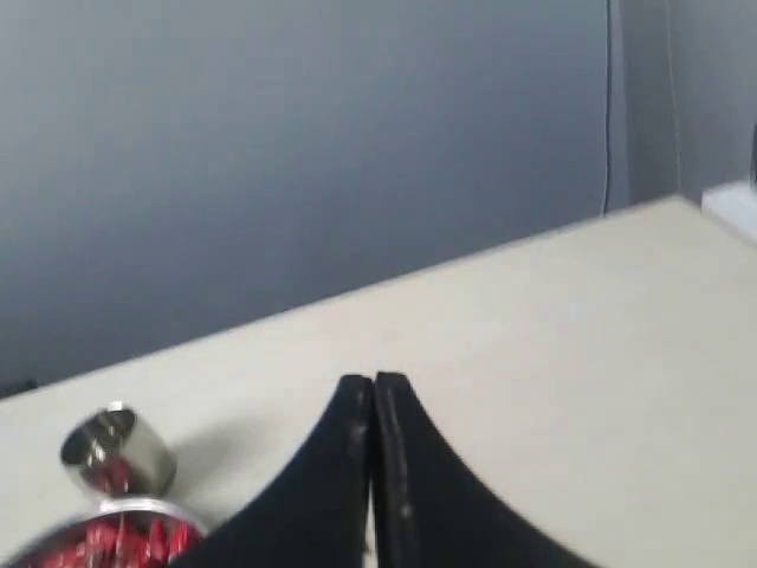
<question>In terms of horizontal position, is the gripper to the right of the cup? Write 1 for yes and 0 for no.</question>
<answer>1</answer>
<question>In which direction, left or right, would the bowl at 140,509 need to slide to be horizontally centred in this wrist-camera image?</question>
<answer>right</answer>
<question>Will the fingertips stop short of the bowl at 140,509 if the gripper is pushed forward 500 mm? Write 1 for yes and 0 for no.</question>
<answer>0</answer>
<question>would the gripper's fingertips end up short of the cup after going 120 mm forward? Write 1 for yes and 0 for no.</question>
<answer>1</answer>
